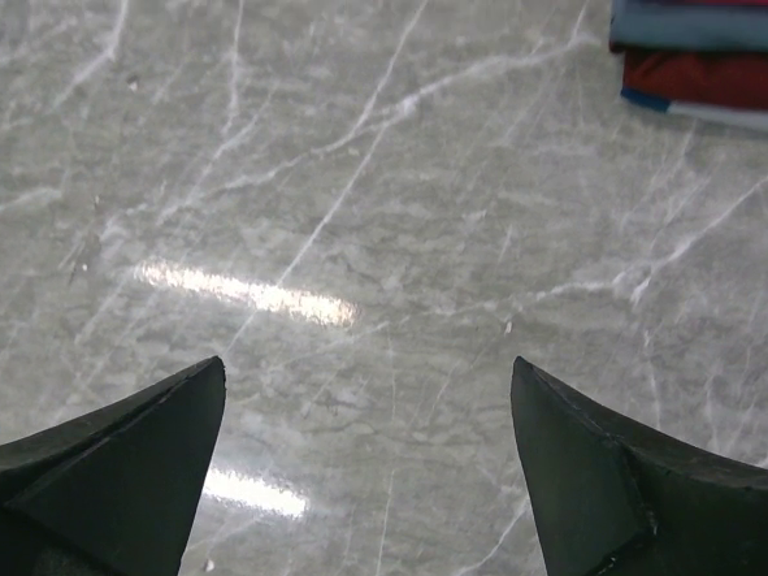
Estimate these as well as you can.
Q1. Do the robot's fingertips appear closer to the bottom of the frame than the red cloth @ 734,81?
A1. Yes.

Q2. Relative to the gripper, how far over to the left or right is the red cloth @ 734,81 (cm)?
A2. My estimate is 22.3 centimetres right.

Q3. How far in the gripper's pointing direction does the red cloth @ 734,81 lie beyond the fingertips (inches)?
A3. Roughly 9.1 inches.

